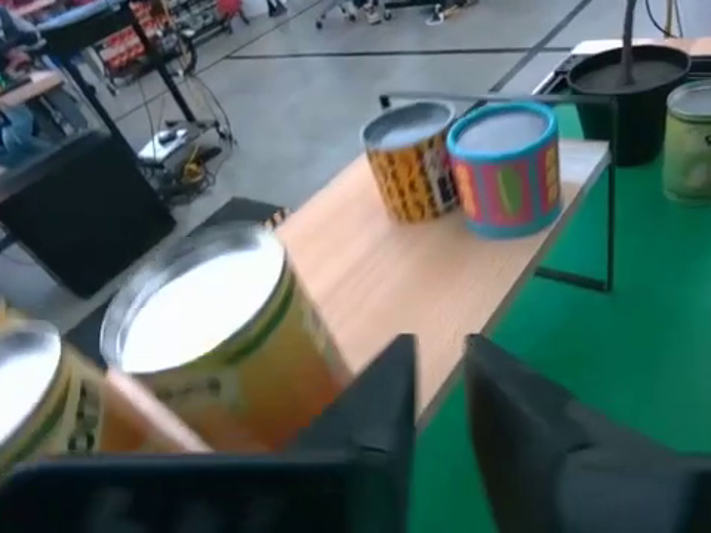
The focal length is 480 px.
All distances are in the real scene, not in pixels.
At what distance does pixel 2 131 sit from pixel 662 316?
2.823 meters

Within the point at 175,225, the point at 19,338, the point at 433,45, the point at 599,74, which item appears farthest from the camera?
the point at 433,45

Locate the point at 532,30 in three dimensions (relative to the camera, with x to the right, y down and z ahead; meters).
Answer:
(1.201, -1.605, 3.162)

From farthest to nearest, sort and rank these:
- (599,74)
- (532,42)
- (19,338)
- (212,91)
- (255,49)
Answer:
(255,49) > (212,91) > (532,42) > (599,74) > (19,338)

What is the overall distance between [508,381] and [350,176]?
339 mm

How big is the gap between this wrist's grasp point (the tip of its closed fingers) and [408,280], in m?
0.179

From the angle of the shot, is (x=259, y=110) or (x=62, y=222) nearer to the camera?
(x=62, y=222)

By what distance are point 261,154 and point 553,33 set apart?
204.3 cm

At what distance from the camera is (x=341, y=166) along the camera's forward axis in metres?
2.623

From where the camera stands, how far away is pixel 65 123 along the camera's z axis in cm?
260.5

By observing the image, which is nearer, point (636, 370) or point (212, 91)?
point (636, 370)

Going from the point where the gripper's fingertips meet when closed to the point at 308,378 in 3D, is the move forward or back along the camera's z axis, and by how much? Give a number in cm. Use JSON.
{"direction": "forward", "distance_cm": 7.1}

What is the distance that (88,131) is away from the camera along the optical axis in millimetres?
2444

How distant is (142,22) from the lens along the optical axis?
10.155ft

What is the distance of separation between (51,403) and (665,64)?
0.618m

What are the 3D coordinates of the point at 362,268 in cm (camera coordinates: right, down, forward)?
(0.5, 0.1, 30.9)

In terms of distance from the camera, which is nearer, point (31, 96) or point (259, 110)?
point (31, 96)

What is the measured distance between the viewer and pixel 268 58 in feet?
15.089

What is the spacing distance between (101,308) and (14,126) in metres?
0.972

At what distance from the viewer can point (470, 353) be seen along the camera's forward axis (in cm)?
9.4

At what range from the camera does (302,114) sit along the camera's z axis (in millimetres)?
3343

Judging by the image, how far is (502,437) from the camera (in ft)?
0.243

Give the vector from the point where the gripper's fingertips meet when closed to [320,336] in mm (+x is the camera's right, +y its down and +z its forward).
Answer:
(-33, 7, 79)

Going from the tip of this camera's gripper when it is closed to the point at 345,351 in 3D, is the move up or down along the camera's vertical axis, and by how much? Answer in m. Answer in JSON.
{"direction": "down", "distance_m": 0.026}

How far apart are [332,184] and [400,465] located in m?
0.353

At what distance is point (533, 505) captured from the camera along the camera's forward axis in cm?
6.3

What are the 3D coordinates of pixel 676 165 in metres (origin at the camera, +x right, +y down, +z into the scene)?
(0.312, -0.099, 0.439)
